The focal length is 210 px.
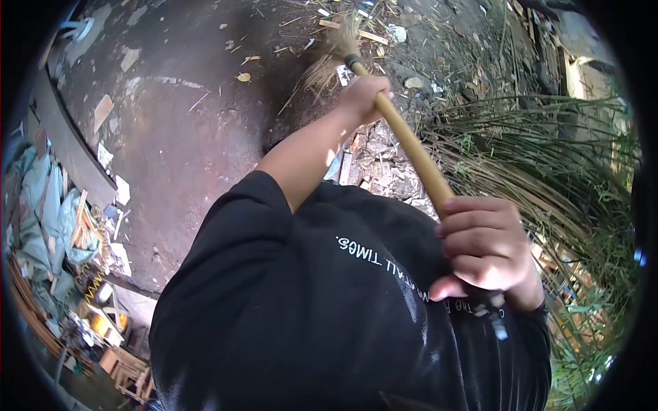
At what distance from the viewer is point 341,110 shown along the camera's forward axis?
1.200 ft

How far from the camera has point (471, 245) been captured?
0.472 feet

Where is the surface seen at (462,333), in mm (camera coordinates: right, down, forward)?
(128, 112, 140)

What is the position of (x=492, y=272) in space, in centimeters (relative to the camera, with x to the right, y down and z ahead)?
(13.2, 4.7, 12.0)

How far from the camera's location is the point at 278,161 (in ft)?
1.03

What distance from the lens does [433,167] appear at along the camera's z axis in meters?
0.23

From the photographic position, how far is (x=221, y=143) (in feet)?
3.71

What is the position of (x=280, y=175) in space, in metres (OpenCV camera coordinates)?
(-0.065, -0.056, 0.311)

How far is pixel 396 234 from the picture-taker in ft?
0.85

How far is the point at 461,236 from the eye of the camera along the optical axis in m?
0.15

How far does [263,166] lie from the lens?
308 mm

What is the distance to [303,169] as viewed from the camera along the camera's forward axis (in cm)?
32.6

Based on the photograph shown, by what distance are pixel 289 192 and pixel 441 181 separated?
21.3 cm
